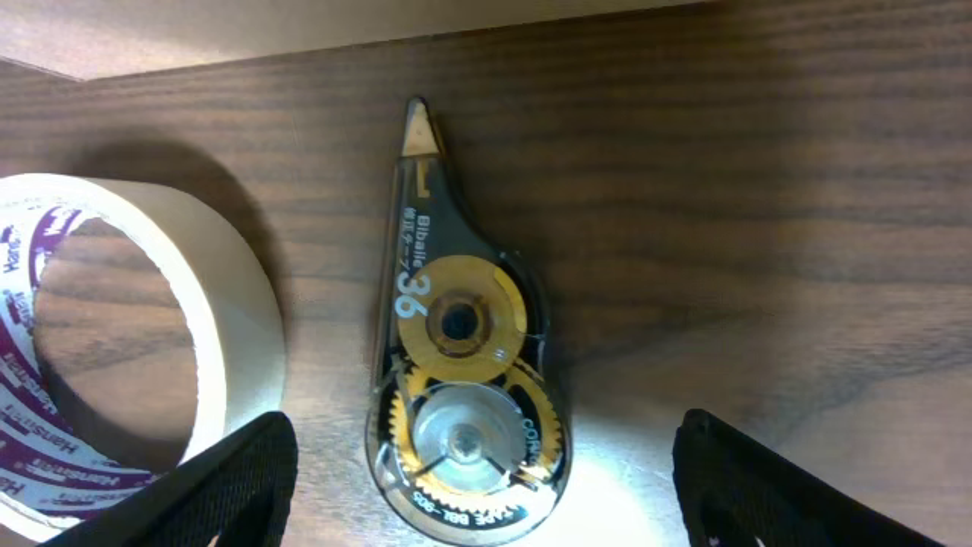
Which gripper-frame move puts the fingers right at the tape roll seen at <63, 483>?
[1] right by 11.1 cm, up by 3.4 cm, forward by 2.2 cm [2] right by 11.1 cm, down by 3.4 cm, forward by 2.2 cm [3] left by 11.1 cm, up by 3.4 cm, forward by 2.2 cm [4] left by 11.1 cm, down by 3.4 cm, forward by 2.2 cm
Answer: [4] left by 11.1 cm, down by 3.4 cm, forward by 2.2 cm
